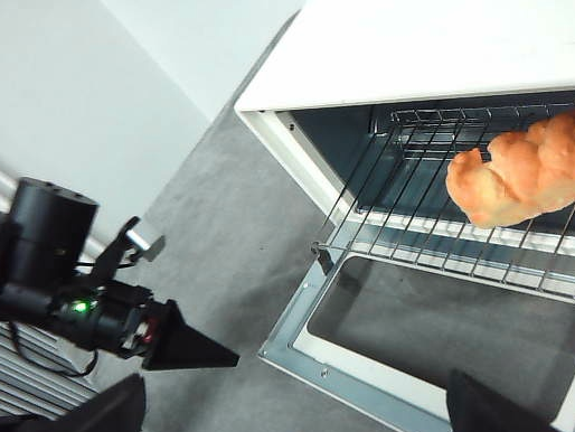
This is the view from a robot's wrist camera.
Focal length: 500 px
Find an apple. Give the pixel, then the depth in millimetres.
This image doesn't seem to have an apple in it.
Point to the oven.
<467, 45>
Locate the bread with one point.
<538, 165>
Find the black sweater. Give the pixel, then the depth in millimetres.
No black sweater in view, so I can't say.
